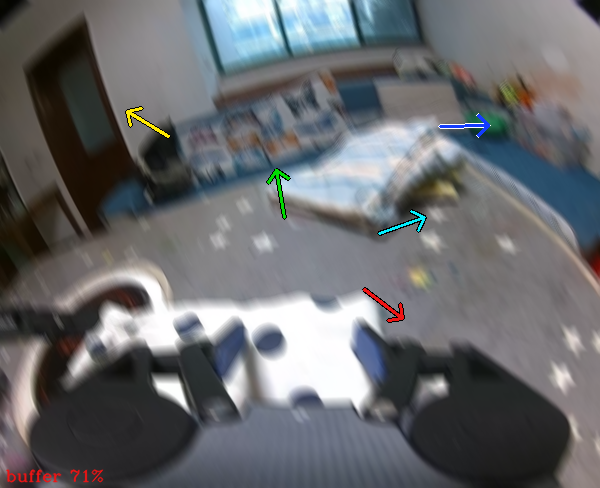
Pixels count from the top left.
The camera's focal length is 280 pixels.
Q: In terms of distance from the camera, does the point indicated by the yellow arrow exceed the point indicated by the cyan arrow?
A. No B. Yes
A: B
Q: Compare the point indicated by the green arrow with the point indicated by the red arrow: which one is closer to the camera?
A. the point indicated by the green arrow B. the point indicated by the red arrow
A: B
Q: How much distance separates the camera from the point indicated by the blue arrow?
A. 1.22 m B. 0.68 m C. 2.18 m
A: A
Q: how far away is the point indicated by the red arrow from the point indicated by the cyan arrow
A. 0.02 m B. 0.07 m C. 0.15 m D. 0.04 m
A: C
